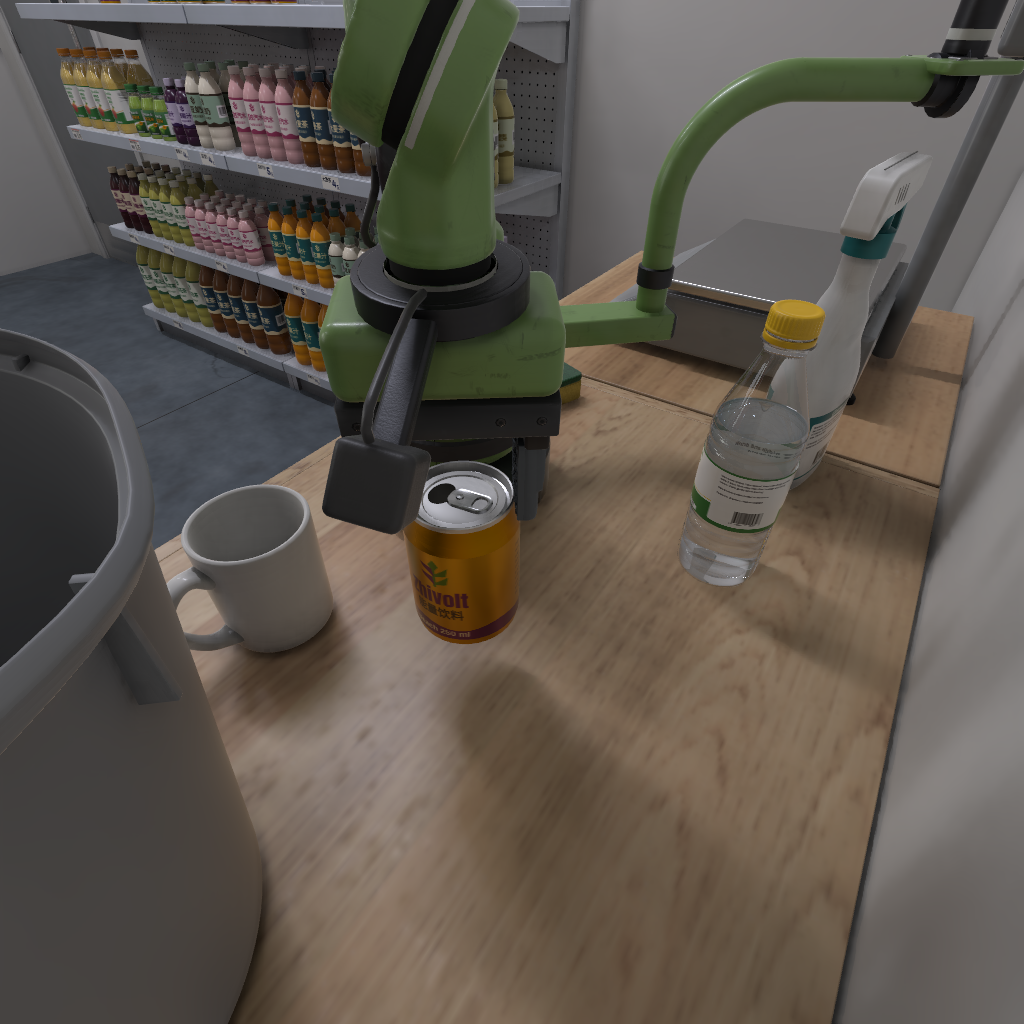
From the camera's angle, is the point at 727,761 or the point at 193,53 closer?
the point at 727,761

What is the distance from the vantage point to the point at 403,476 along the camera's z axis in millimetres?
162

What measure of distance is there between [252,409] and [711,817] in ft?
7.638

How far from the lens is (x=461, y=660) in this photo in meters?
0.414

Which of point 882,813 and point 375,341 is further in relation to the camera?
point 882,813

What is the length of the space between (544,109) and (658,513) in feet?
5.241

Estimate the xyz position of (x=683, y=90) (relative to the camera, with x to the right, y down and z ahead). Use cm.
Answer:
(42.4, -104.2, 143.7)

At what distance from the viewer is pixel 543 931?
0.293 m

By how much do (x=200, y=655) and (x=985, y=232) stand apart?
1672 millimetres

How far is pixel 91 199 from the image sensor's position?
11.024 ft

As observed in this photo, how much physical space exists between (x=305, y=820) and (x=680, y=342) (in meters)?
0.661

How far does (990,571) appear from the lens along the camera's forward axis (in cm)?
33.7

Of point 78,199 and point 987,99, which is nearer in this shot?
point 987,99

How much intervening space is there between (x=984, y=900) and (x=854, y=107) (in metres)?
1.595

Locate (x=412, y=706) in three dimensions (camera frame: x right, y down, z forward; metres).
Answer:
(-0.066, 0.130, 0.387)

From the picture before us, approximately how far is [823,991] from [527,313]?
34.0 cm

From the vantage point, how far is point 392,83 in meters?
0.162

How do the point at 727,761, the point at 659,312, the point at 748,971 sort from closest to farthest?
the point at 748,971 → the point at 727,761 → the point at 659,312

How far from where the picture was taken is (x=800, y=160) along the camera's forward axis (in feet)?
4.528

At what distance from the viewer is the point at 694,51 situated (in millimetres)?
1382

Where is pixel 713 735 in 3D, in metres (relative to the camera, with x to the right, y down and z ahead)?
(0.129, 0.143, 0.372)

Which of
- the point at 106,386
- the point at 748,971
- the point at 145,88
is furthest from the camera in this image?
the point at 145,88

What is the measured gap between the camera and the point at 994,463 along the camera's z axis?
430mm
